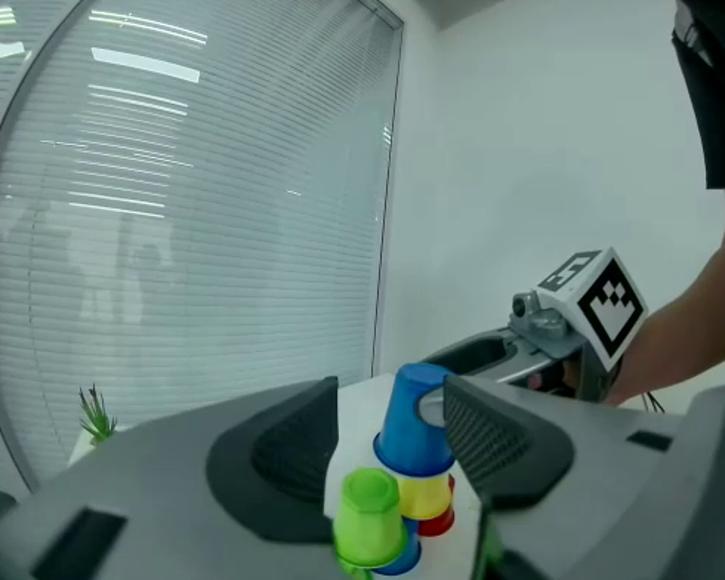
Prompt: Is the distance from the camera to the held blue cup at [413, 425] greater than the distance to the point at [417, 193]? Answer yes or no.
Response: No

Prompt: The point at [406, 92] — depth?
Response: 71 cm

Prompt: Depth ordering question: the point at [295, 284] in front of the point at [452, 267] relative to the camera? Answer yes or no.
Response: Yes

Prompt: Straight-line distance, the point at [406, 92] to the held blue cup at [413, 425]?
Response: 108 cm

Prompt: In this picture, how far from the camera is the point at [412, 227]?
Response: 79 cm

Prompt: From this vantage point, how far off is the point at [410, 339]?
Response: 78 cm

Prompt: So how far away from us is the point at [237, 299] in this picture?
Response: 49 cm

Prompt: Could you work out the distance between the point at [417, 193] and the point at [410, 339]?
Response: 56 cm

